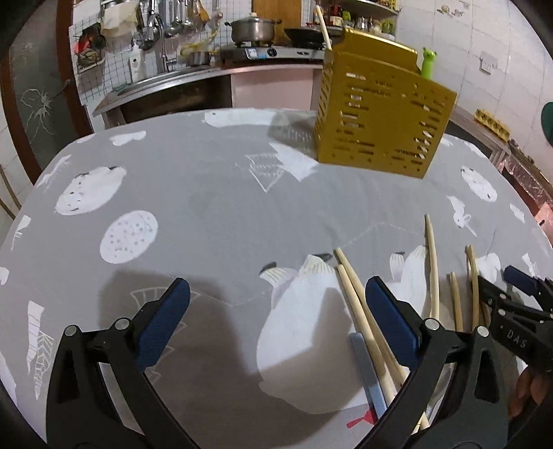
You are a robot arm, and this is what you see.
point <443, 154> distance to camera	11 inches
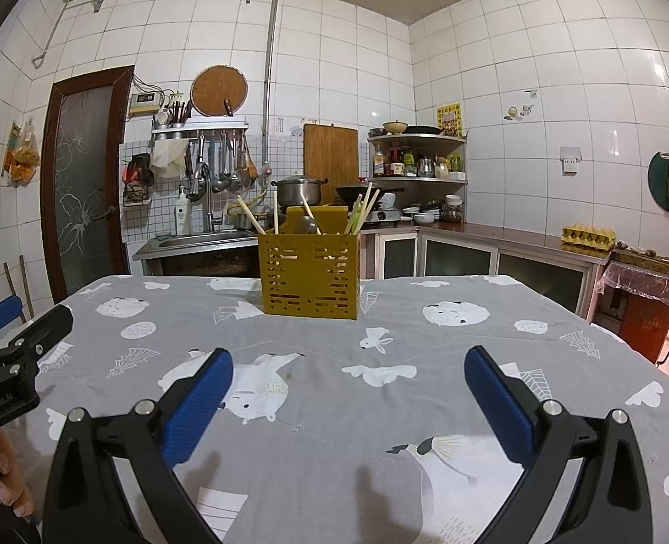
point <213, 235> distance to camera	56 inches
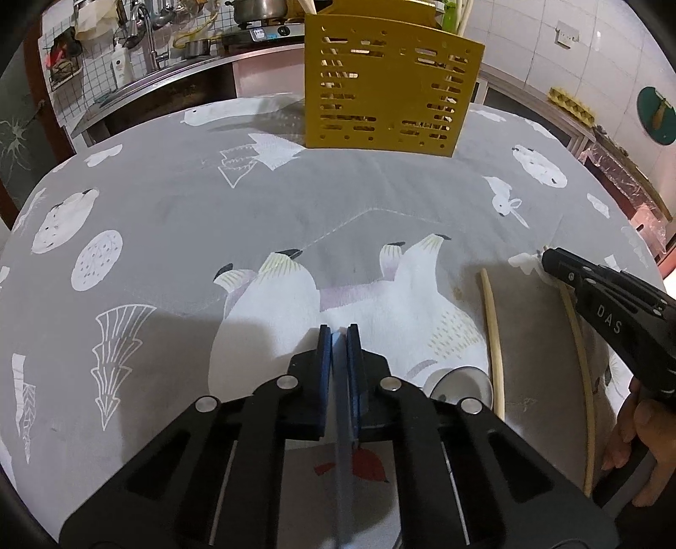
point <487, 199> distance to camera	8 inches
